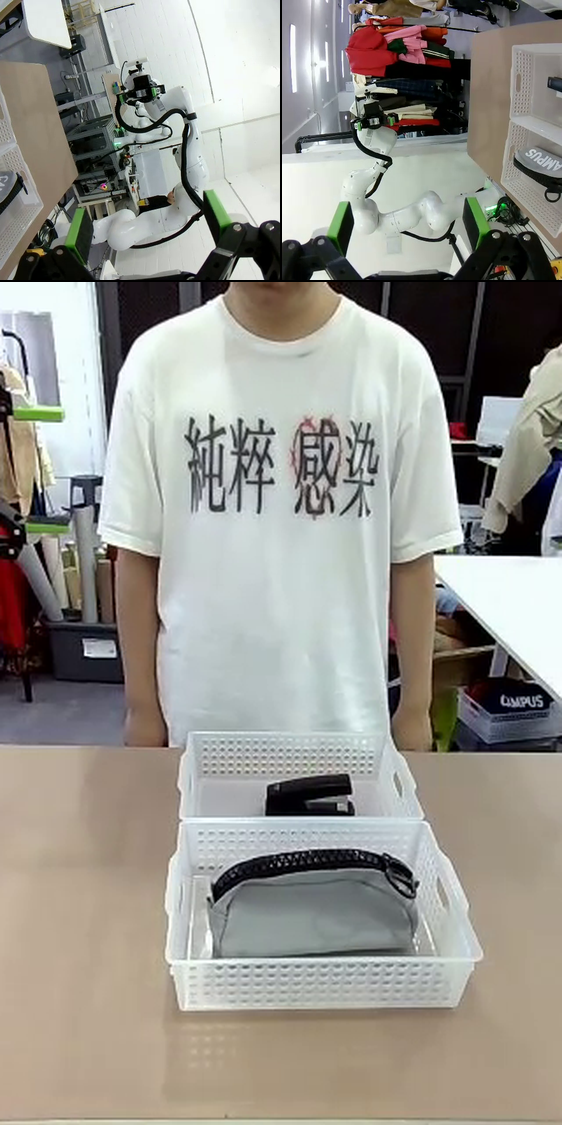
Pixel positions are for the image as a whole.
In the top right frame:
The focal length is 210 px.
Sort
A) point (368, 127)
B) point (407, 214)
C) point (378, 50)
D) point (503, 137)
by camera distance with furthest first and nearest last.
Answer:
1. point (378, 50)
2. point (407, 214)
3. point (503, 137)
4. point (368, 127)

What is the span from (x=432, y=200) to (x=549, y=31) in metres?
0.840

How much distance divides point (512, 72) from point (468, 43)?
7.873 feet

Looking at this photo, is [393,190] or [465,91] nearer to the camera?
[393,190]

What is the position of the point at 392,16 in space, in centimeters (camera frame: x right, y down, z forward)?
(-40.4, -183.1, 275.9)

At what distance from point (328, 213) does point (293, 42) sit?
97.65 inches

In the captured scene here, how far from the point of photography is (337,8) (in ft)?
16.066

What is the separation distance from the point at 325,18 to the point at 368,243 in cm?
489.3

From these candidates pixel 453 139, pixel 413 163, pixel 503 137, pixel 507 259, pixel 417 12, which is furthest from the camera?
pixel 417 12

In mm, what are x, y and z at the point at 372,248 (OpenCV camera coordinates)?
(-525, 1198, 2078)

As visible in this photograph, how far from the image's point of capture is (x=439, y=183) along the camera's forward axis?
7.063 ft

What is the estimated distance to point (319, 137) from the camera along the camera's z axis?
79.32 inches

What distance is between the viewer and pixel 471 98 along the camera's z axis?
99.0 centimetres

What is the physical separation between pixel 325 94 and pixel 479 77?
4402 millimetres

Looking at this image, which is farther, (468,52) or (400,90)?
(468,52)

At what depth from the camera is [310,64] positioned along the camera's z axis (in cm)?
341.7

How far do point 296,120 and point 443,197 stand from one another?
2.369 m

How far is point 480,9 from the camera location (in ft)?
5.463

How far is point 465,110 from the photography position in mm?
3115

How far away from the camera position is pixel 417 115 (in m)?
2.049

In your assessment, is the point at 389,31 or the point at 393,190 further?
the point at 393,190

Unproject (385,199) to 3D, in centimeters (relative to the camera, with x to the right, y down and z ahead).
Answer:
(-36.7, 59.6, 205.4)

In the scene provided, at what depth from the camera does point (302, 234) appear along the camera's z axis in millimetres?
1998
